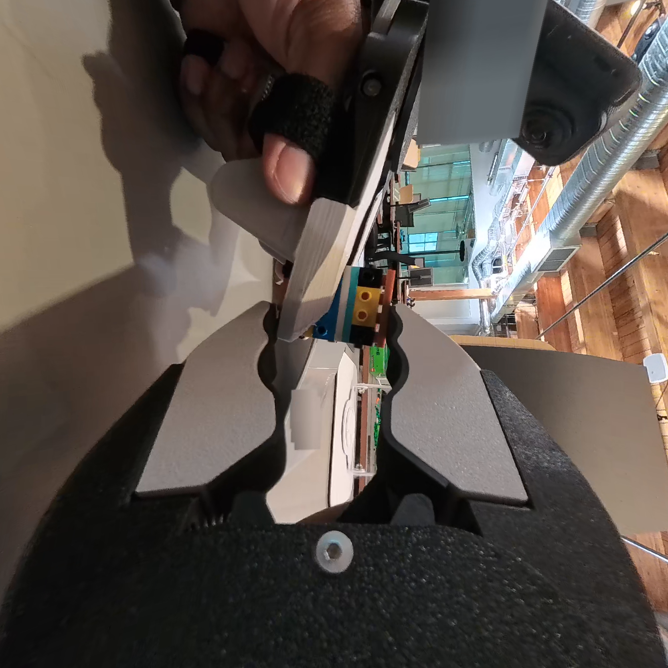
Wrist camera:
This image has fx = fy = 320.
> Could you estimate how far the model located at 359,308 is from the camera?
13.5 cm
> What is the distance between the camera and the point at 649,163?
332.1 cm
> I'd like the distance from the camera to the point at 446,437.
7.4 cm
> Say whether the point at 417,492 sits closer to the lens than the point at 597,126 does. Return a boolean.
True
